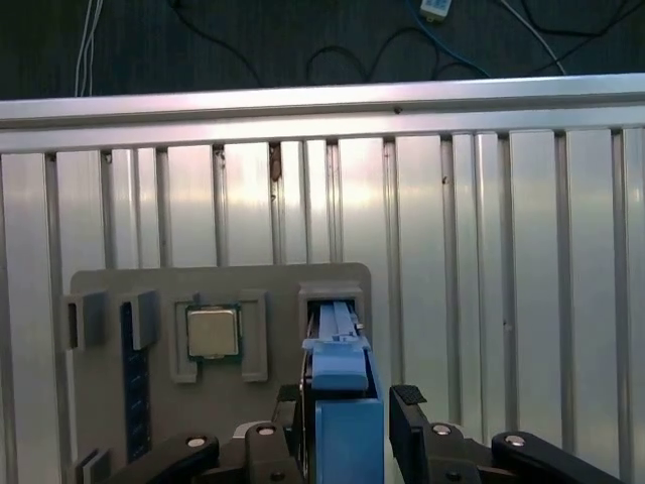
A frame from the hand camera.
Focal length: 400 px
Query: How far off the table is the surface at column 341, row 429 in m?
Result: 0.160
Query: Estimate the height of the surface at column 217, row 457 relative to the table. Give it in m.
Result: 0.173
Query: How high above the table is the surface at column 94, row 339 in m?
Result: 0.020
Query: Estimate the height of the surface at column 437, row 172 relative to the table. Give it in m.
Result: 0.000
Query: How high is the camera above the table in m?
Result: 0.279
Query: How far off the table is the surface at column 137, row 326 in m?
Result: 0.030
